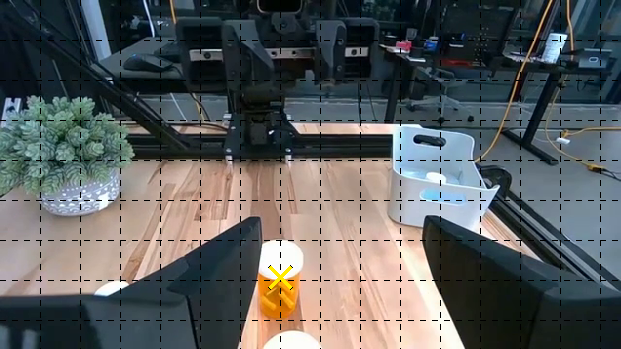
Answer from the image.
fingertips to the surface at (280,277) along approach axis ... 13.4 centimetres
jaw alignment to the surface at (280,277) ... 4.5 centimetres to the left; 12.7 centimetres down
